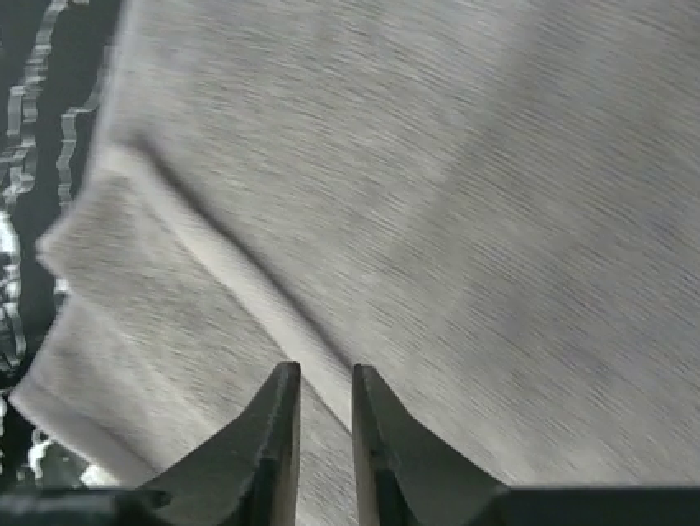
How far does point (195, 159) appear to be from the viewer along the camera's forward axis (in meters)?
0.232

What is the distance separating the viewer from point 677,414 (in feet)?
0.553

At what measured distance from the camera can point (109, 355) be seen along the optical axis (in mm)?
274

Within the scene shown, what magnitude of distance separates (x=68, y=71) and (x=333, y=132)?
12.4 centimetres

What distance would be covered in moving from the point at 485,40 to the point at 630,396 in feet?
0.338

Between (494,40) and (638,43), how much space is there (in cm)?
3.5

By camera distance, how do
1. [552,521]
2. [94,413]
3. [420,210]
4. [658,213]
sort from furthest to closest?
[94,413] > [420,210] > [658,213] > [552,521]

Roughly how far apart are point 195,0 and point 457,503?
7.76 inches

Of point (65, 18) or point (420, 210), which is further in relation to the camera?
point (65, 18)

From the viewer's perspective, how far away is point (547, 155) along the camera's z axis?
17.3 cm

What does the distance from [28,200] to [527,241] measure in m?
0.218

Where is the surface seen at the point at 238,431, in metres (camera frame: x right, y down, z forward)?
(-0.018, 0.026, 0.100)

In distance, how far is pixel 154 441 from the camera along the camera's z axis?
0.892ft

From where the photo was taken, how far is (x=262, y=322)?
0.229 m

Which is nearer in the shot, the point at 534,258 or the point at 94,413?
the point at 534,258

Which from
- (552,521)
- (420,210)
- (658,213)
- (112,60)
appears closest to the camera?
(552,521)

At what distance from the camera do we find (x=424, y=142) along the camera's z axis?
189 mm

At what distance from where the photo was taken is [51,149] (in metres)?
0.268

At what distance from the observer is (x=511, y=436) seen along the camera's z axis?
0.631 ft

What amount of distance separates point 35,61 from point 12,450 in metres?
0.200

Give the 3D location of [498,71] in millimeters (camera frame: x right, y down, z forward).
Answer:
(39, -51, 175)

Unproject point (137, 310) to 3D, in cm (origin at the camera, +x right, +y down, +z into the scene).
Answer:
(-8.5, 1.9, 25.3)

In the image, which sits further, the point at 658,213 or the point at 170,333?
the point at 170,333
